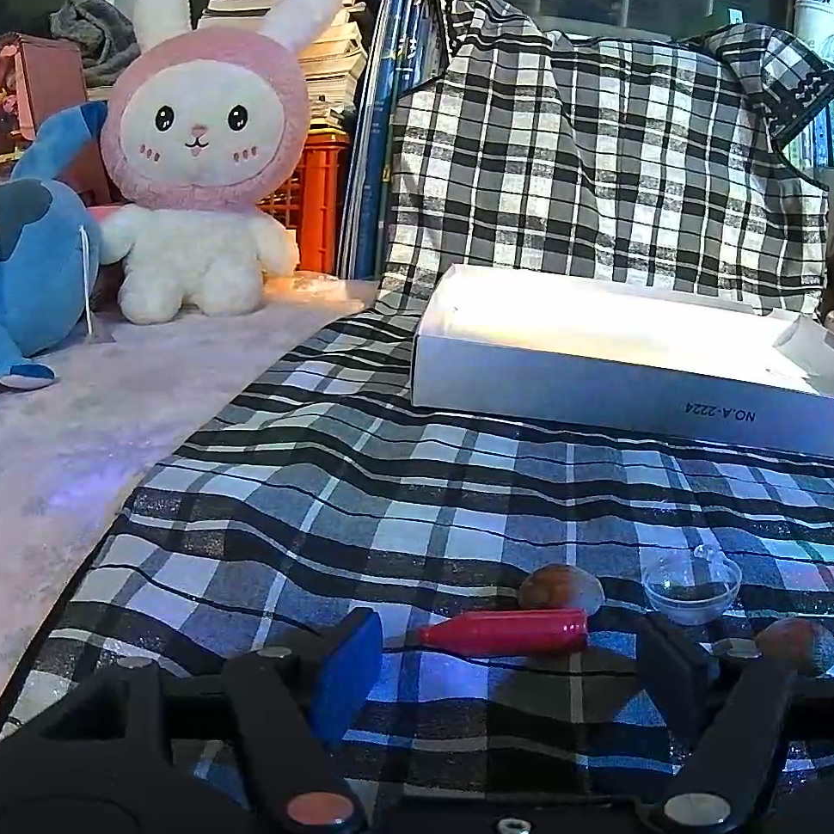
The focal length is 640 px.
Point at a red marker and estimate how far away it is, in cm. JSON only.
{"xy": [524, 630], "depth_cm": 16.6}
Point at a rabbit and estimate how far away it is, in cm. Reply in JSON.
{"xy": [208, 118], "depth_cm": 36.3}
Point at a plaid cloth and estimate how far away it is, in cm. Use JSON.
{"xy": [318, 498], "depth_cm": 21.7}
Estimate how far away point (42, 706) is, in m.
0.12
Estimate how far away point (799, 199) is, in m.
0.50
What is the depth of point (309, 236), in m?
0.53
